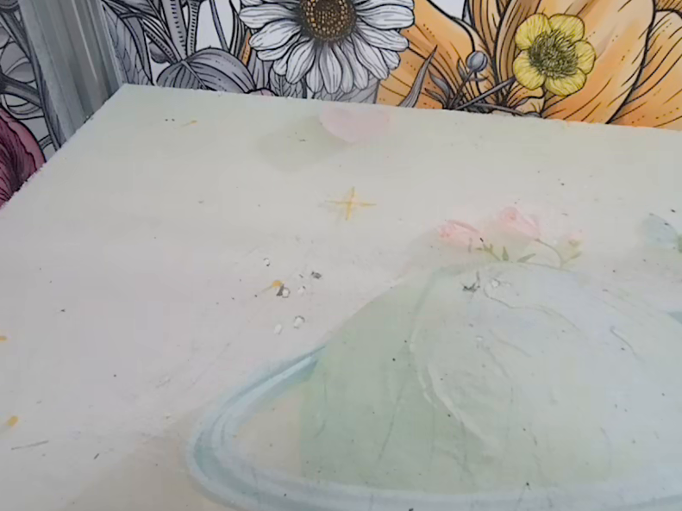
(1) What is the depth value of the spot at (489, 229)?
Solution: 33.2 centimetres
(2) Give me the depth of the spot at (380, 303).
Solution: 29.2 centimetres
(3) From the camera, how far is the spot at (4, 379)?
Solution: 26.7 centimetres
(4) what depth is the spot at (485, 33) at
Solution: 41.2 centimetres
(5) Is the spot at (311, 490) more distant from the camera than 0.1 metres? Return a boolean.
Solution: true
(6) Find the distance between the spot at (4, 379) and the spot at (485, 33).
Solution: 35.2 centimetres
